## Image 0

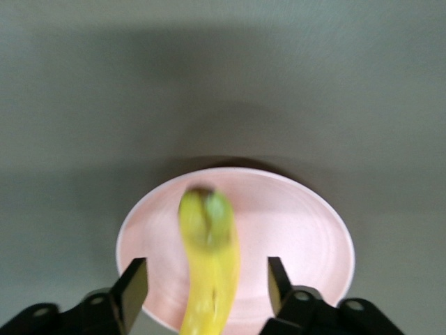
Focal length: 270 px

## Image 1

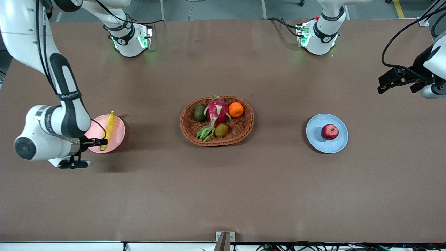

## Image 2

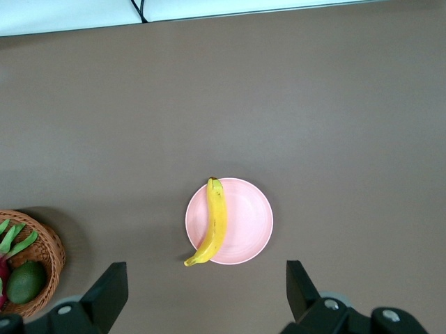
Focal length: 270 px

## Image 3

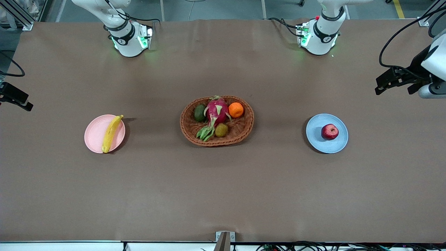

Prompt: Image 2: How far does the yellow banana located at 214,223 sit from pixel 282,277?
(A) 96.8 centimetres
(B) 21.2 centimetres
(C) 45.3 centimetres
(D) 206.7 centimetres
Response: B

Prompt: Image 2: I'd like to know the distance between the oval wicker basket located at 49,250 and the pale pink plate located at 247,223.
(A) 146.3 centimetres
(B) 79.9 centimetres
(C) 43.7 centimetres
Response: C

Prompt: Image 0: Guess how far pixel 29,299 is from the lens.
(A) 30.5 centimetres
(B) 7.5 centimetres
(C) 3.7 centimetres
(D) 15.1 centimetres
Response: A

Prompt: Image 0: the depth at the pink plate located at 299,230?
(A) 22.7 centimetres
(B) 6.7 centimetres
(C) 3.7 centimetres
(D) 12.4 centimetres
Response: A

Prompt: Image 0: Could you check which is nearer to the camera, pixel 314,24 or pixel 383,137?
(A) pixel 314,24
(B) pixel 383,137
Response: A

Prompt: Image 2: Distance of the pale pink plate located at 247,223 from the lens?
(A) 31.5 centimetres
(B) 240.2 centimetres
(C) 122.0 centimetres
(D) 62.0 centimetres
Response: D

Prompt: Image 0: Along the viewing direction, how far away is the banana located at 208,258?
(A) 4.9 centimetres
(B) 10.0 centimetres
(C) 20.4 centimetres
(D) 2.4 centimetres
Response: C

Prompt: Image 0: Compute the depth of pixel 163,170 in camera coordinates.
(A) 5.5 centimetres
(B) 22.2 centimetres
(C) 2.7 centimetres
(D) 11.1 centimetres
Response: B

